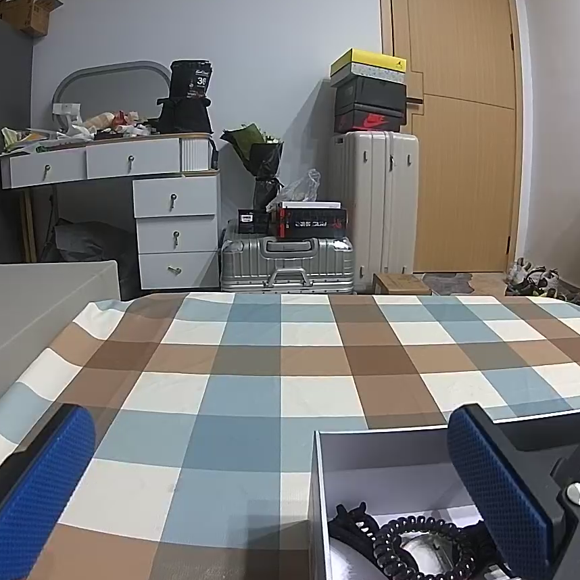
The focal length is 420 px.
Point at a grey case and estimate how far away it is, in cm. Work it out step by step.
Pixel: (256, 264)
Edge pixels: (222, 259), (353, 265)
Span in pixels = sqrt((353 - 222)^2 + (265 - 259)^2) = 131 px
Actual span: about 47.1 cm
Depth = focal length * actual span / span in pixels = 420 * 47.1 / 131 = 151.0 cm
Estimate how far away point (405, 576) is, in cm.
16.0
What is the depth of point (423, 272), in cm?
227.6
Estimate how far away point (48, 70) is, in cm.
174.6
